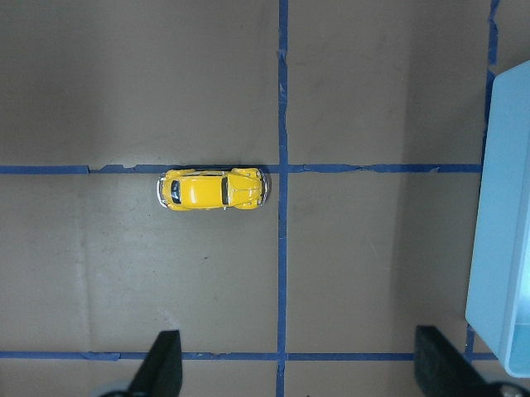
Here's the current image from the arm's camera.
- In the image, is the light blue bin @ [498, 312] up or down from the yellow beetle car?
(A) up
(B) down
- (B)
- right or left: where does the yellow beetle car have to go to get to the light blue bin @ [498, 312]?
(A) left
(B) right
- (B)
